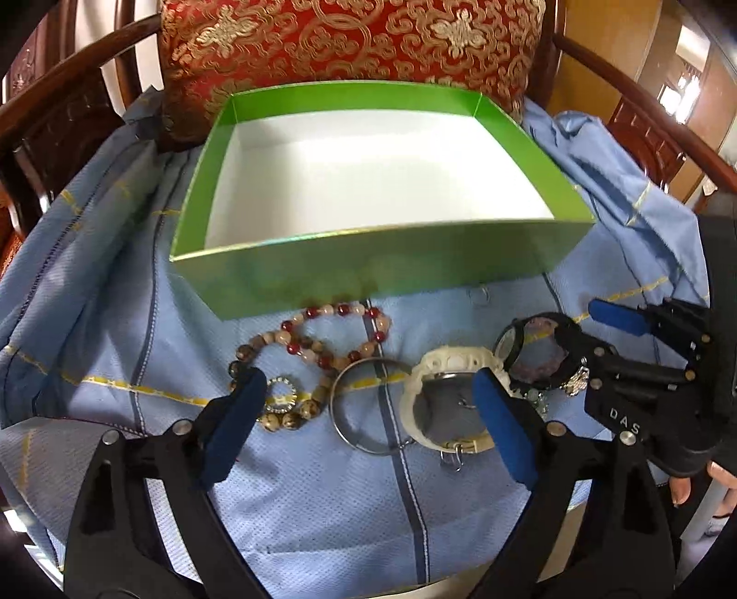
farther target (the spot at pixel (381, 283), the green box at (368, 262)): the spot at pixel (381, 283)
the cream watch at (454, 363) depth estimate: 13.3 centimetres
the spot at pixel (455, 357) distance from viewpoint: 13.4 centimetres
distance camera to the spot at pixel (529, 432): 6.6 centimetres
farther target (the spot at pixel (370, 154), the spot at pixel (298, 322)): the spot at pixel (370, 154)
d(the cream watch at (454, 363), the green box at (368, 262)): 6.8 centimetres
